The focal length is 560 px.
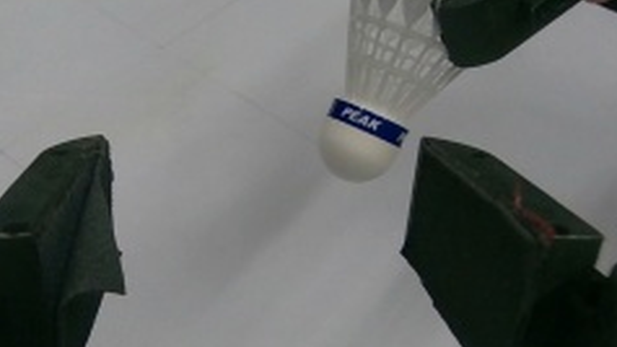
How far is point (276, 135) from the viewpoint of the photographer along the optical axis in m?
0.317

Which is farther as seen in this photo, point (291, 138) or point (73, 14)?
point (73, 14)

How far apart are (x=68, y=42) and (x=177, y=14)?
0.074 m

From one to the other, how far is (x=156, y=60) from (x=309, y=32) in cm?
10.6

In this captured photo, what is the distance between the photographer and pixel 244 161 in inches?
11.81

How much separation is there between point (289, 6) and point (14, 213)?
1.137 ft

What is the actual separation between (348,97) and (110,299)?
0.445 ft

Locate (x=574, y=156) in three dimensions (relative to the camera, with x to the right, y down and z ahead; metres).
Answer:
(0.156, -0.009, 0.359)

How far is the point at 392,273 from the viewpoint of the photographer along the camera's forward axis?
0.902 ft

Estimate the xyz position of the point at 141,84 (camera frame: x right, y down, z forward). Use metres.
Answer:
(-0.097, -0.052, 0.321)

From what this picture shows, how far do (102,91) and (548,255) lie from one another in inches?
11.12

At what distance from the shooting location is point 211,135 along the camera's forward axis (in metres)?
0.307

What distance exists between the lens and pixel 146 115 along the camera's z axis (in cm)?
30.7

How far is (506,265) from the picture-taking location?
0.270ft

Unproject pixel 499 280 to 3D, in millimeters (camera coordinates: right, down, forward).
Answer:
(27, 16, 84)

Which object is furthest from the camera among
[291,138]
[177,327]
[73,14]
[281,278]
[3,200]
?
[73,14]

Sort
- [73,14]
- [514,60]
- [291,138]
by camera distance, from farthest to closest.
[514,60] → [73,14] → [291,138]

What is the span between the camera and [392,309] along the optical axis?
262 mm

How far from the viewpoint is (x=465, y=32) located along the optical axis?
0.529 ft

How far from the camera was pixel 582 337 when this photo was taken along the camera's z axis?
0.254ft

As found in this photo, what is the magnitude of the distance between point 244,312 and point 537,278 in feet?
0.600

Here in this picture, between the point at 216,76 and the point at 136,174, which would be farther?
the point at 216,76

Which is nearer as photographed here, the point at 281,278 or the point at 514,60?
the point at 281,278
